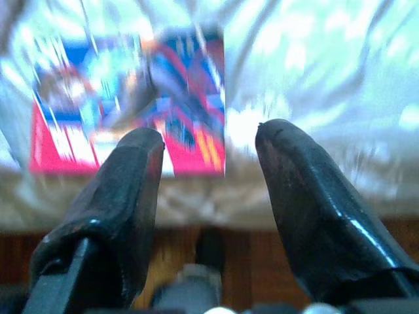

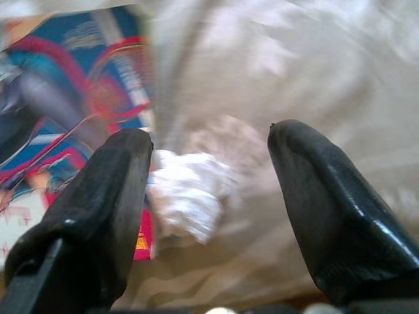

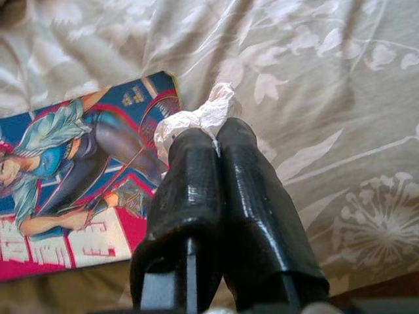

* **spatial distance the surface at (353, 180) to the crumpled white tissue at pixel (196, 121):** 158 millimetres
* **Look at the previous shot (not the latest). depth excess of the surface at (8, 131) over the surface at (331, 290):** 90 millimetres
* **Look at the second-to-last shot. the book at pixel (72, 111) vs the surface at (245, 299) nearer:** the book at pixel (72, 111)
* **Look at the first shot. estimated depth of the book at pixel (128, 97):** 279 millimetres
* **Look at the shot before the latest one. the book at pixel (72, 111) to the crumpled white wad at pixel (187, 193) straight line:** 83 millimetres
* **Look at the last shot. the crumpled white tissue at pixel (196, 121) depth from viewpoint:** 106 millimetres
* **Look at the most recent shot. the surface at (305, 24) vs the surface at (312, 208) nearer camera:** the surface at (312, 208)
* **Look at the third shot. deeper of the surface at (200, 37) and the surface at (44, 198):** the surface at (200, 37)
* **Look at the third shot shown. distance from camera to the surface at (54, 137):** 238 millimetres
